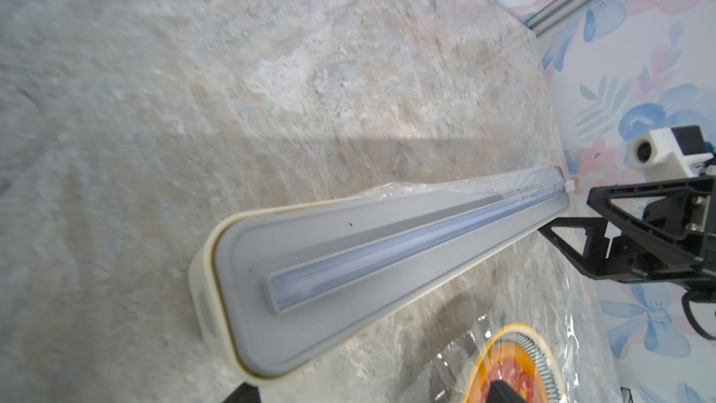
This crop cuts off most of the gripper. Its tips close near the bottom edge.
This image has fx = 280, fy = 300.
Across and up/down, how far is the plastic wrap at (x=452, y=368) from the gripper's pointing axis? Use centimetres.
6.4 right / 11.1 down
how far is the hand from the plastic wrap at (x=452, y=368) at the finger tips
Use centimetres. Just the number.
16.1
